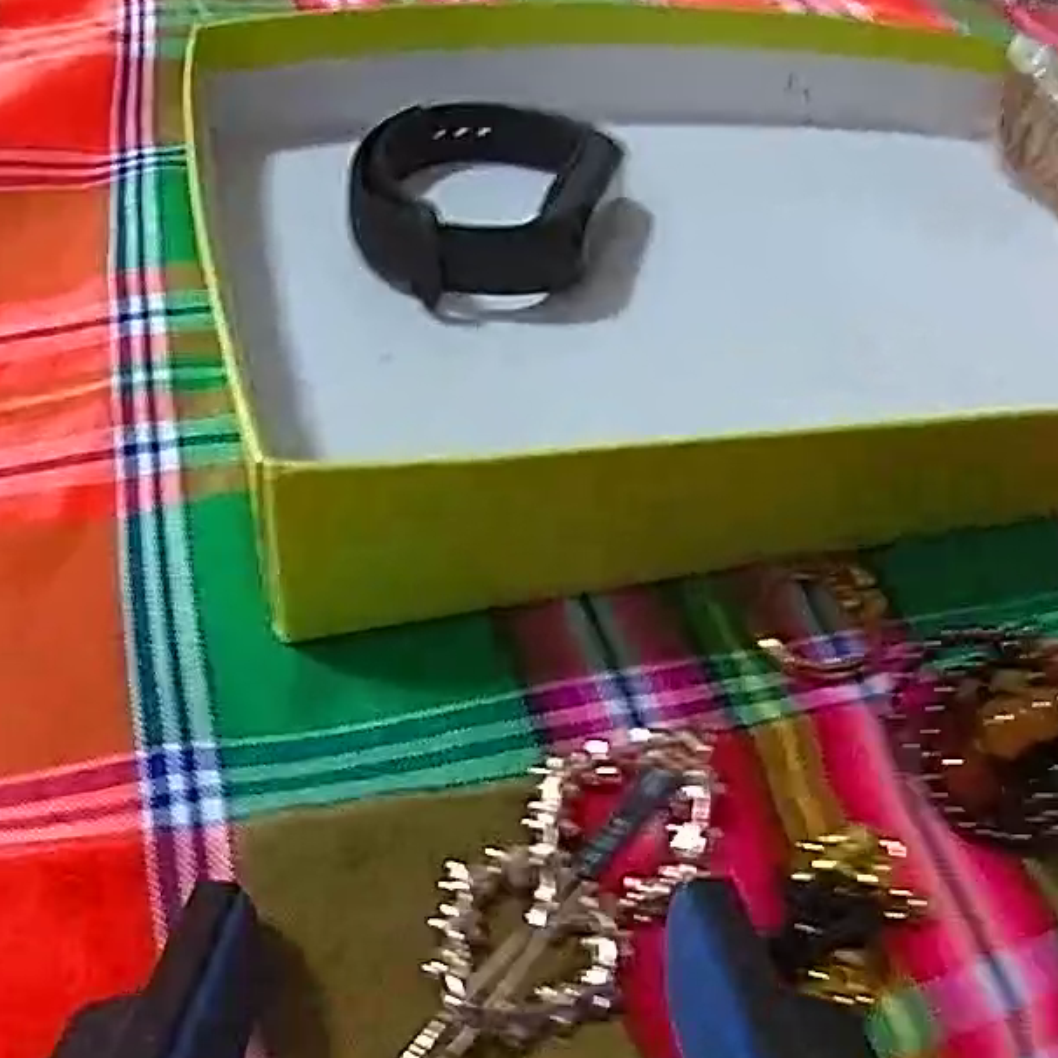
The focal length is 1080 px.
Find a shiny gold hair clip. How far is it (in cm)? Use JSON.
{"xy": [545, 915], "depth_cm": 12.9}
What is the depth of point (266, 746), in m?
0.140
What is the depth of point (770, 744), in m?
0.146
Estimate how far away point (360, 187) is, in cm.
19.3
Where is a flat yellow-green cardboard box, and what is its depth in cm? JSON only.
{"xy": [755, 514], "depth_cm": 15.1}
